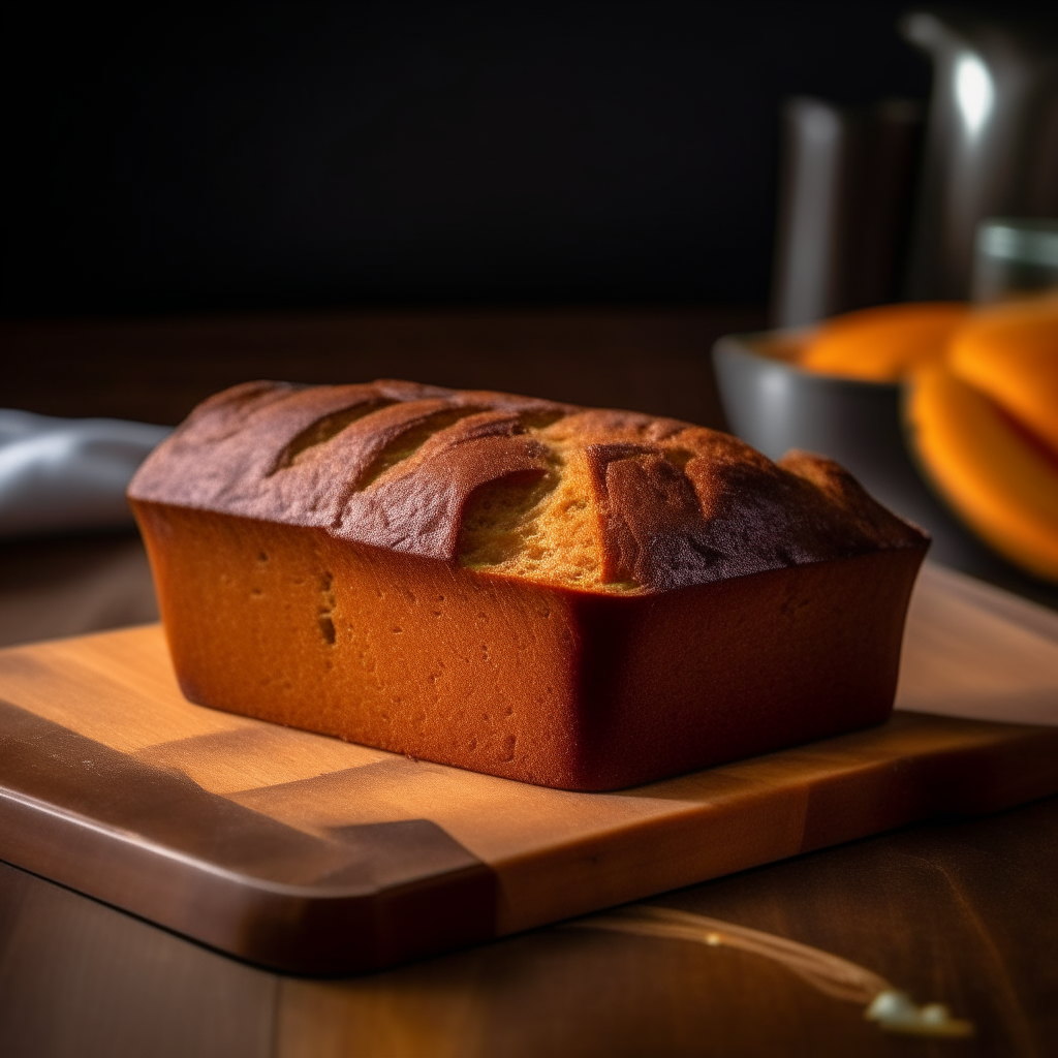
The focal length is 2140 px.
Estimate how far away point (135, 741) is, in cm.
56.2
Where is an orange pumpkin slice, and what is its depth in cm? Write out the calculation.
Pixel: (883, 340)
Endpoints: (801, 361), (964, 318)
Size in pixels = √((964 − 801)² + (361 − 318)²) = 169 px
True size ≈ 6.3 cm
Distance from the camera = focal length × true size / size in pixels = 2140 × 6.3 / 169 = 79.8 cm
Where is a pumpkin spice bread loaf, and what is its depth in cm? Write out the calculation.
Pixel: (517, 578)
Endpoints: (142, 527), (897, 628)
Size in pixels = √((897 − 142)² + (628 − 527)²) = 762 px
True size ≈ 19.8 cm
Distance from the camera = focal length × true size / size in pixels = 2140 × 19.8 / 762 = 55.6 cm
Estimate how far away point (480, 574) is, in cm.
53.8
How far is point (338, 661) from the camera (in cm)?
57.2
